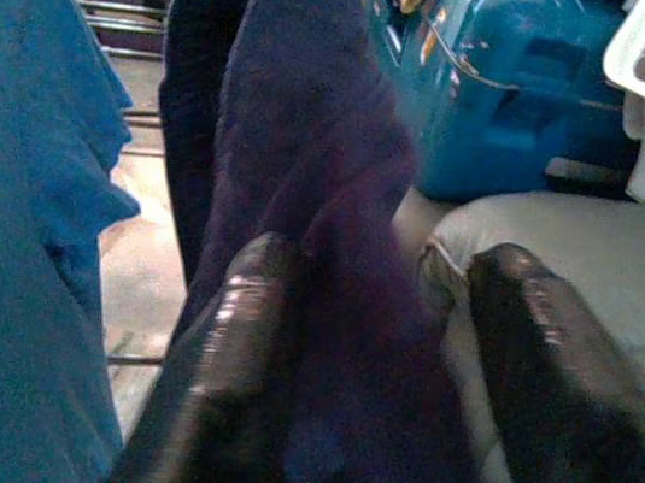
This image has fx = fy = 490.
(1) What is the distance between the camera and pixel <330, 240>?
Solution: It's about 9.6 centimeters away.
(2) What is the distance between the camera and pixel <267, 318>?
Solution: It's about 6.7 centimeters away.
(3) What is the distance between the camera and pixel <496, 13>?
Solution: It's about 46.2 centimeters away.
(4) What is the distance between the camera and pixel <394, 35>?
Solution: It's about 66.1 centimeters away.
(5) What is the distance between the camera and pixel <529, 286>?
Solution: It's about 7.3 centimeters away.
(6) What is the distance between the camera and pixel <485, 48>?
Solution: It's about 47.3 centimeters away.
